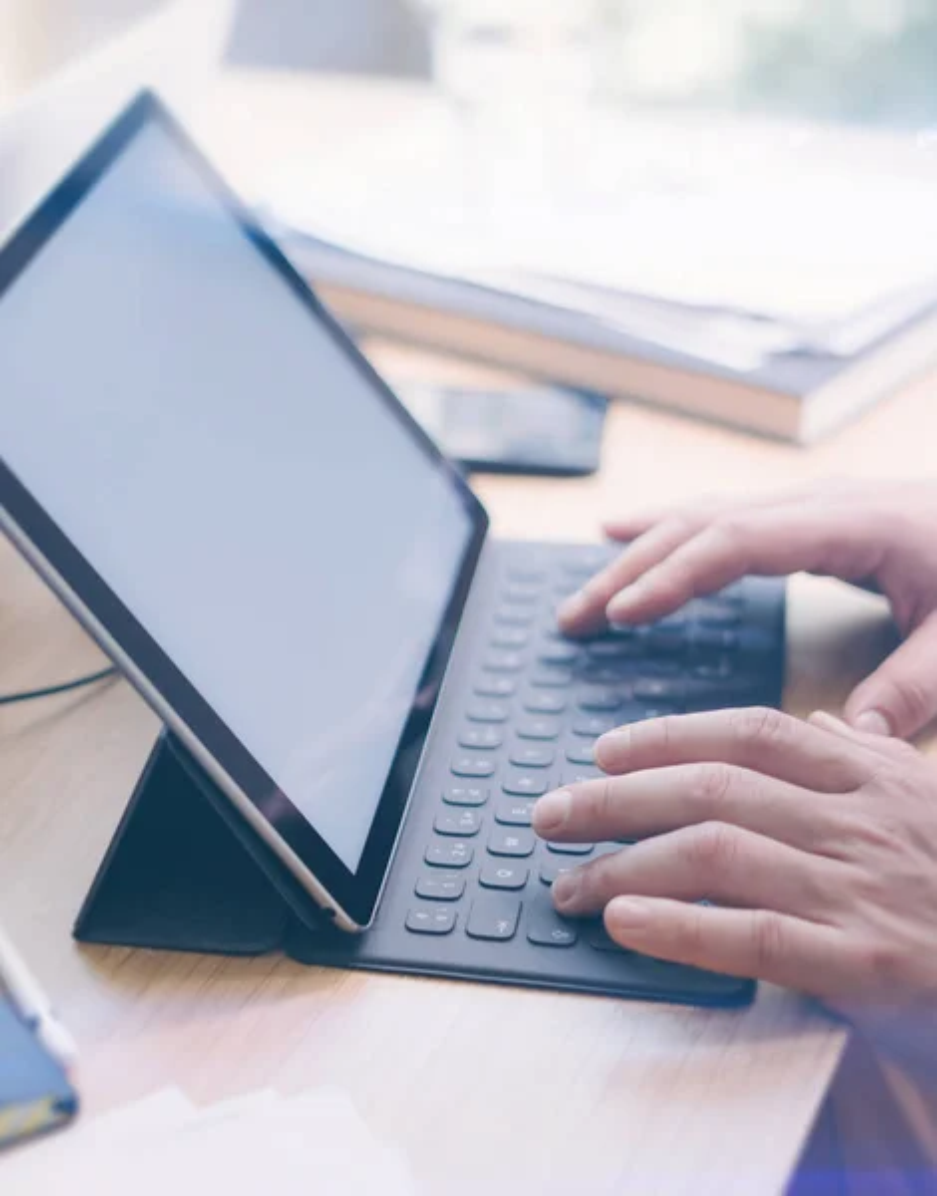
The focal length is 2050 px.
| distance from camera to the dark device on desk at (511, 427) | 88.5 centimetres |
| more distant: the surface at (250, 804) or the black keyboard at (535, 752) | The black keyboard at (535, 752) |
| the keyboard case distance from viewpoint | 63.4 centimetres |
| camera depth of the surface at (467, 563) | 77.7 centimetres |
